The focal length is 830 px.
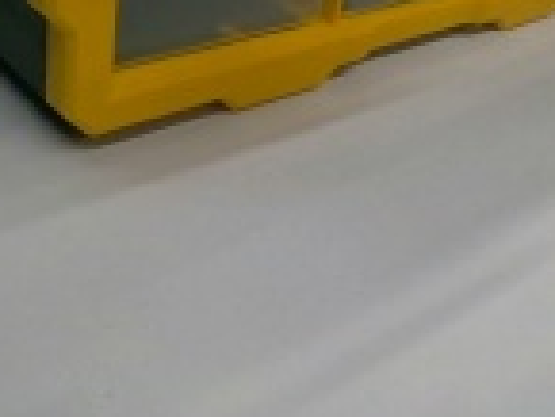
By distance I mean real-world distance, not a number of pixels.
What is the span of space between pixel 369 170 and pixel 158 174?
8.4 cm

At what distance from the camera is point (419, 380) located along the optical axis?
24.7 centimetres

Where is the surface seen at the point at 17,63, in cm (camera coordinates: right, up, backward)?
(-9.7, 5.4, -30.4)

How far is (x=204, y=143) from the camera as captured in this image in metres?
0.325

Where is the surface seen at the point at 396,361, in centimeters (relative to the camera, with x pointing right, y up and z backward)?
(3.5, -4.6, -25.2)

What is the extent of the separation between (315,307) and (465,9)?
22.8 centimetres

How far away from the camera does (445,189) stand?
328mm

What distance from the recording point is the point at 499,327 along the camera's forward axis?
0.272 meters

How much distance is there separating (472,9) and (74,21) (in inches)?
9.51

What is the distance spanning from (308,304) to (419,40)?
0.213 metres

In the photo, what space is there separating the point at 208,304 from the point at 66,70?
92 mm

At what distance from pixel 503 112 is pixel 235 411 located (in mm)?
219

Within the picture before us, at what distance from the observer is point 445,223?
1.016 feet

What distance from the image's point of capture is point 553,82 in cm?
42.0

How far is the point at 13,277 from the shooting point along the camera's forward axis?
0.252 metres

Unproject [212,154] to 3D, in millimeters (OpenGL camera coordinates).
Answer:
(-25, 21, -320)

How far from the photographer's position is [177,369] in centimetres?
23.5

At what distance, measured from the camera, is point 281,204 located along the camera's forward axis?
0.303 m
